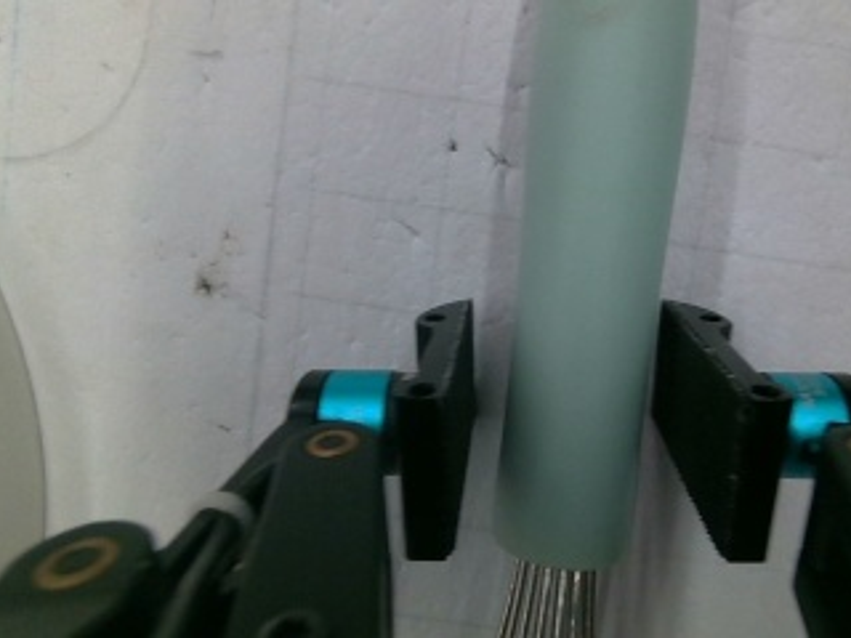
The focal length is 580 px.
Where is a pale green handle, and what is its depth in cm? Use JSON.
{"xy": [615, 59], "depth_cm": 7.6}
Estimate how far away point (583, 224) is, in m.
0.079
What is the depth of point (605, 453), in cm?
7.9
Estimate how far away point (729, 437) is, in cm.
6.9
